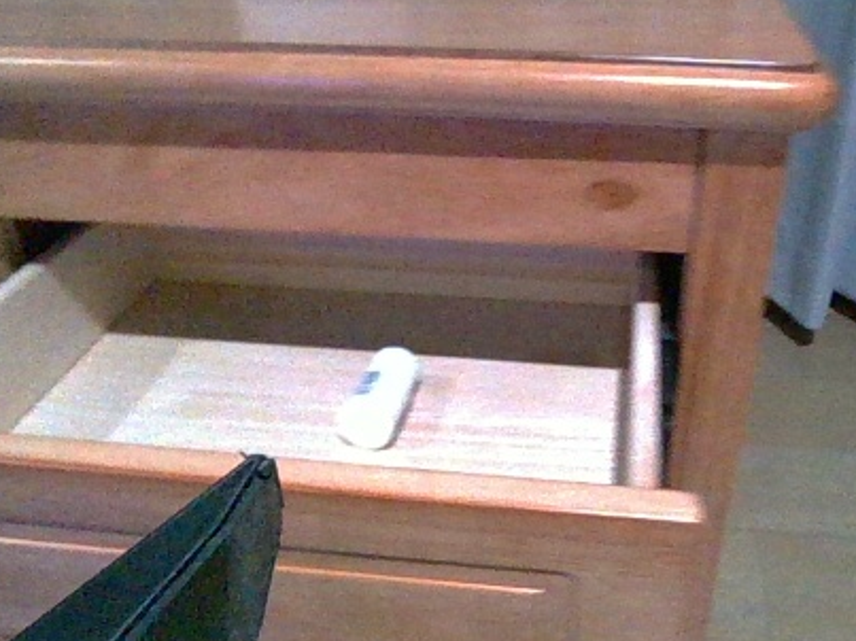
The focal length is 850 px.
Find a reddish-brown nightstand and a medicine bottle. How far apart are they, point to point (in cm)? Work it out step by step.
Reddish-brown nightstand: at (383, 77), depth ≈ 35.7 cm
Medicine bottle: at (377, 395), depth ≈ 46.0 cm
Gap in the image plane ≈ 14.8 cm
Depth gap = 46.0 - 35.7 = 10.3 cm
Straight-line distance = √(gap in the image plane² + depth gap²) = √(14.8² + 10.3²) = 18.0 cm
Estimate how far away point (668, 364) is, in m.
0.442
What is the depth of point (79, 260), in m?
0.493
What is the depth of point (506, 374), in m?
0.502
